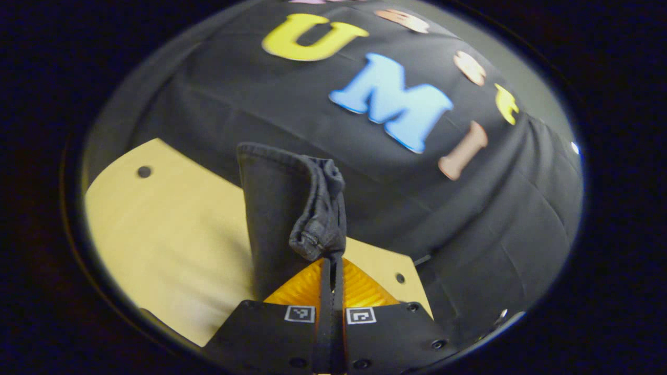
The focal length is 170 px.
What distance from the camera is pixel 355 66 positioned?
18.43 inches

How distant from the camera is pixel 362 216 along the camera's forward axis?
758mm

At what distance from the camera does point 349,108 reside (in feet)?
1.805

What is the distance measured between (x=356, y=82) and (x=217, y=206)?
0.638 meters

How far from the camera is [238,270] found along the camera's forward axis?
0.894ft

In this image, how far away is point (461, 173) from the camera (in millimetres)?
662

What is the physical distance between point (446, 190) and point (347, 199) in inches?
20.16

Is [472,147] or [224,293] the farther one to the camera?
[472,147]

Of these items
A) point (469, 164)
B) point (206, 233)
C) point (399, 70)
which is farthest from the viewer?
point (469, 164)

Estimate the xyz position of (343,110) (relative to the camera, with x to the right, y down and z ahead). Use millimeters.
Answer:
(37, -318, 554)

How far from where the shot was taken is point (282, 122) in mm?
561

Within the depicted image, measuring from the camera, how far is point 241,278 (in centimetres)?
26.5

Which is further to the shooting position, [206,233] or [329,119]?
[329,119]

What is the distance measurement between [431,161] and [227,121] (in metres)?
0.890

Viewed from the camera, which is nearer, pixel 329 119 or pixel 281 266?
pixel 281 266

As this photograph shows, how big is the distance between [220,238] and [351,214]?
0.563 m

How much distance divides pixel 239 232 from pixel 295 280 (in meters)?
0.318

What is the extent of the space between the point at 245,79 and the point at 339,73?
37.8 cm

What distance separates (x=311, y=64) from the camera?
460 mm

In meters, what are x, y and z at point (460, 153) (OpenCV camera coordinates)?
(0.596, -0.183, 0.612)

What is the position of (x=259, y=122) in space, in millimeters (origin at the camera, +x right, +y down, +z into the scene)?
(-280, -283, 553)

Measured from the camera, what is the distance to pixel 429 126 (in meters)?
0.572

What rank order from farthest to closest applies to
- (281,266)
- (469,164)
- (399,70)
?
(469,164), (399,70), (281,266)
